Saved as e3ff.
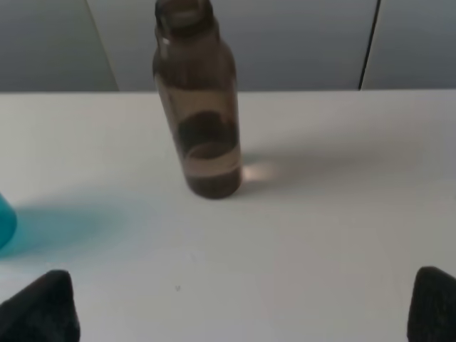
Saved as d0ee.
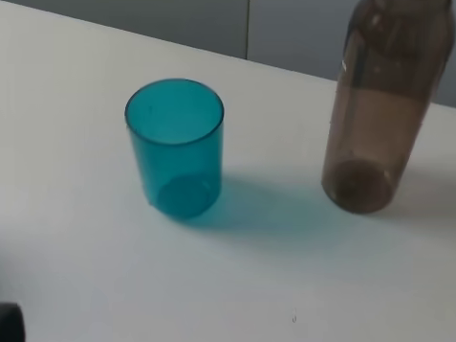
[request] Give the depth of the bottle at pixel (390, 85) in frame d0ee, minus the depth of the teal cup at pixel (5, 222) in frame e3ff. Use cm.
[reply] -7.4 centimetres.
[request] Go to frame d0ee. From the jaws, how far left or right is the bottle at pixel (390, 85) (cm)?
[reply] Right by 10.1 centimetres.
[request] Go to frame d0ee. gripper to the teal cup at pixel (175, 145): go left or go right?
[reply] Left.
